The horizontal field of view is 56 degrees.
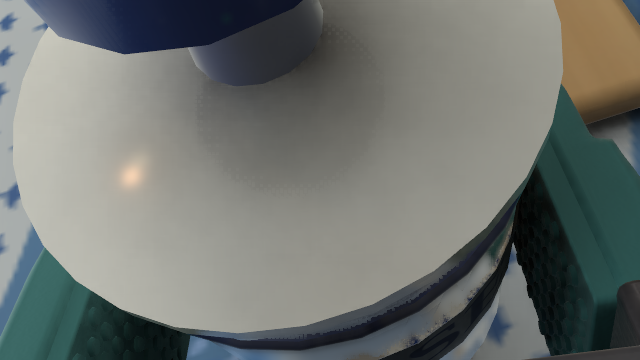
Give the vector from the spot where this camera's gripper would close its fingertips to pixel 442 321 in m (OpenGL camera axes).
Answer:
(0.017, -0.022, 0.037)

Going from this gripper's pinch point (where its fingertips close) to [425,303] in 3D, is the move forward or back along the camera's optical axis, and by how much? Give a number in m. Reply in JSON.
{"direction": "back", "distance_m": 0.053}

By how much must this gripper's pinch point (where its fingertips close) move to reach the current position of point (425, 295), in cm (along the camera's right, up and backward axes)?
(1.1, -1.5, 5.3)

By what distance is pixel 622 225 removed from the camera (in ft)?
0.27

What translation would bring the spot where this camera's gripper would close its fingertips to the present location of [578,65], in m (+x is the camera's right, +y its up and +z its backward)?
(0.084, 0.039, -0.070)

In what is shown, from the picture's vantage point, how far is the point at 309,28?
72mm

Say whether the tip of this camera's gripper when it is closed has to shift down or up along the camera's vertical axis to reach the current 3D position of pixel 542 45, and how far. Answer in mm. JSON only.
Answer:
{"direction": "up", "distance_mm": 17}

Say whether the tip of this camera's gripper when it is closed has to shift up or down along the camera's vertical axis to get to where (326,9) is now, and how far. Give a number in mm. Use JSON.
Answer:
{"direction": "up", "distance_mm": 22}

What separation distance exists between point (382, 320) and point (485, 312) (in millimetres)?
45

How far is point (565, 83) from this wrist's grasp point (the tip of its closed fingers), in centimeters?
10.9

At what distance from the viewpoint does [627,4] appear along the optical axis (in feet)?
0.75

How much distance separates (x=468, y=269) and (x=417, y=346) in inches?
0.89

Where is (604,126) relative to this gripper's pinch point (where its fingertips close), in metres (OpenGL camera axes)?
(0.096, 0.019, -0.077)

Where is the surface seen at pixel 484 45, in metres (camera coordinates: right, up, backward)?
(0.020, 0.016, -0.073)

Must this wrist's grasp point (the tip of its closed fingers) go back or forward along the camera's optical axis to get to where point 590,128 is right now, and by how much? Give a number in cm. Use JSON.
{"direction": "forward", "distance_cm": 7.8}

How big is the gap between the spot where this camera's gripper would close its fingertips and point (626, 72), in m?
0.12

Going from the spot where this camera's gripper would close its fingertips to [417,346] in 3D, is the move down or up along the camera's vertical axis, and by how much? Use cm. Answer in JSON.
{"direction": "down", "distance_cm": 2.6}

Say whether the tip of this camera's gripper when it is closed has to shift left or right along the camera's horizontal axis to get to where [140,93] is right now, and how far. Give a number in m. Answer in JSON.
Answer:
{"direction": "left", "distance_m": 0.026}

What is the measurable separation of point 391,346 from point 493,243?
2.2 centimetres

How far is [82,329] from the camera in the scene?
0.09 m
